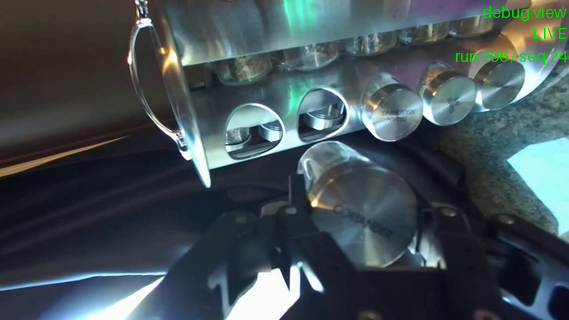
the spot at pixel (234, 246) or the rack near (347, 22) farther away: The rack near (347, 22)
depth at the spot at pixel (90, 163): 47.1 cm
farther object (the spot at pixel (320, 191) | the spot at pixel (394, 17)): The spot at pixel (394, 17)
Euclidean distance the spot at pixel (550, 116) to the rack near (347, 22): 24.3 cm
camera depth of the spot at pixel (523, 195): 37.8 cm
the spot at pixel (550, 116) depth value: 32.5 cm
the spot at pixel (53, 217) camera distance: 41.7 cm
